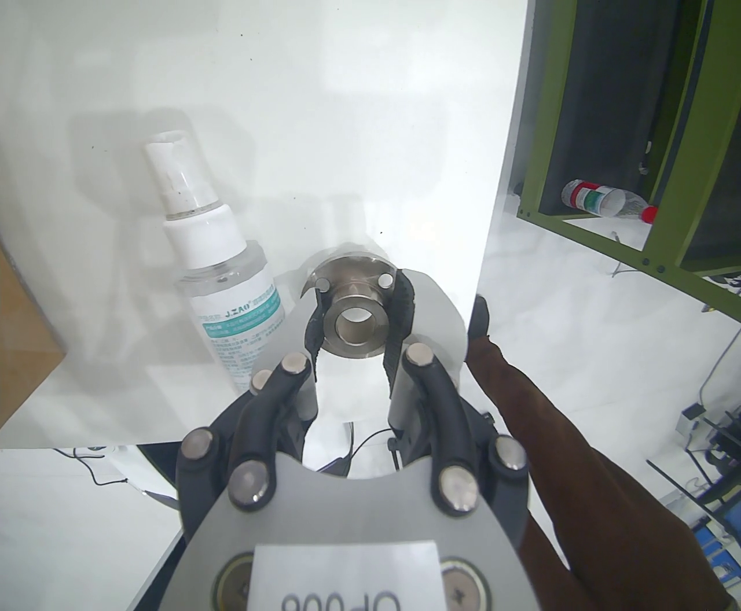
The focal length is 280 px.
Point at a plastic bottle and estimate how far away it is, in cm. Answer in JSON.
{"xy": [601, 199], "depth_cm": 57.3}
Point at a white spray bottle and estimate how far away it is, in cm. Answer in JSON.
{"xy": [223, 271], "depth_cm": 10.8}
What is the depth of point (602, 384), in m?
1.283
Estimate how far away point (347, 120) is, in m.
0.112
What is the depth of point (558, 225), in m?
0.570
